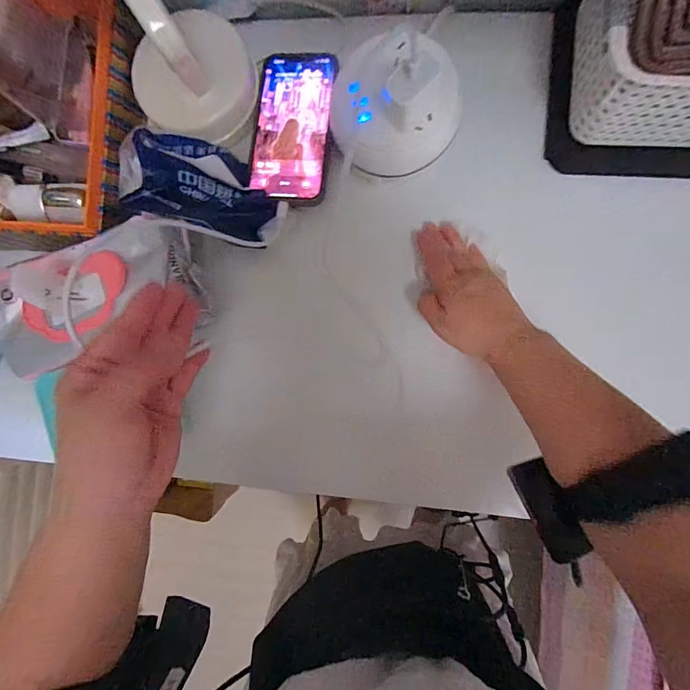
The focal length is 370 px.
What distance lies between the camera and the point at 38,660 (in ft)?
0.570

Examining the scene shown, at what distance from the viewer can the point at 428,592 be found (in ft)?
1.133

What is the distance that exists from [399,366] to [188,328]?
223 millimetres

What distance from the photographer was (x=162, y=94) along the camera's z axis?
37.2 centimetres

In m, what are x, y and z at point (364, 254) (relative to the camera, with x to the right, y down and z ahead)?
(0.021, -0.095, 0.395)

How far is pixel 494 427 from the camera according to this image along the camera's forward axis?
357 millimetres

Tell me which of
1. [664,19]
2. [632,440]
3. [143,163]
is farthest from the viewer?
[143,163]

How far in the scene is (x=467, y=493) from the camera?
36.1 centimetres

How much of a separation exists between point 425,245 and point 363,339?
0.374 ft

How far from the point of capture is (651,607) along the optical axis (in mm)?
184

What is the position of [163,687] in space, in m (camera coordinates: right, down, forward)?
(-0.108, 0.204, 0.212)

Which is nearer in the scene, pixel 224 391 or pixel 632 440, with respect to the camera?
pixel 632 440

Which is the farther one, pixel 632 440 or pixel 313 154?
pixel 313 154

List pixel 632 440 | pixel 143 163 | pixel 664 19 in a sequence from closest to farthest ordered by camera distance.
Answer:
pixel 632 440 → pixel 664 19 → pixel 143 163

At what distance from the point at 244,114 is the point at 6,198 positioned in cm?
28.2

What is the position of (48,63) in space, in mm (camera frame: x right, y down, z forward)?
(-311, -295, 396)

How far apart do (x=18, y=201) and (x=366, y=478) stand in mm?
485

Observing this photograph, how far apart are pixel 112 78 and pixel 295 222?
0.732 feet

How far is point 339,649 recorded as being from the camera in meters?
0.327

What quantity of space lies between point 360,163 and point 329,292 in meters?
0.128

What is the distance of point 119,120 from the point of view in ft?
1.236

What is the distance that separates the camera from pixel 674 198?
16.28 inches

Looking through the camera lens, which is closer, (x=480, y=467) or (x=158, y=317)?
(x=158, y=317)
